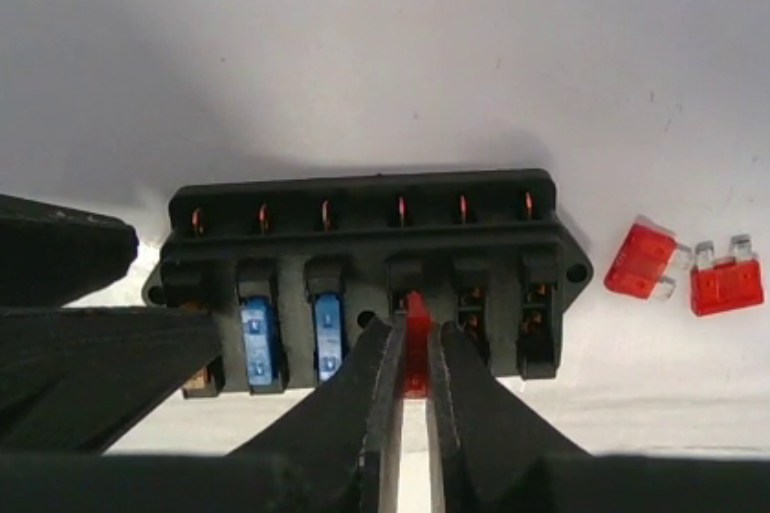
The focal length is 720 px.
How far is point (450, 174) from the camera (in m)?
0.176
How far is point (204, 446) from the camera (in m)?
0.209
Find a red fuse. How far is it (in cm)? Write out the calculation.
Pixel: (726, 284)
Opposite edges: (692, 281), (759, 268)
Size in the image = √((759 - 692)² + (281 - 268)²) = 68 px
Physical size ≈ 1.8 cm
Depth = focal length · physical size / size in the image = 720 · 1.8 / 68 = 19.1 cm
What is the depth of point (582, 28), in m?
0.169
